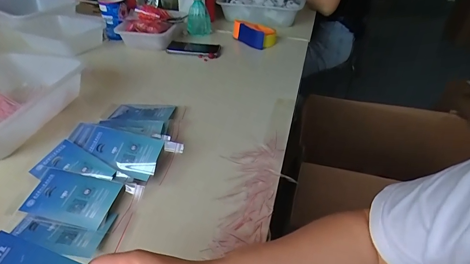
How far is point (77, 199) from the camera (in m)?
0.452
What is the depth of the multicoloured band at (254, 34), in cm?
96.3
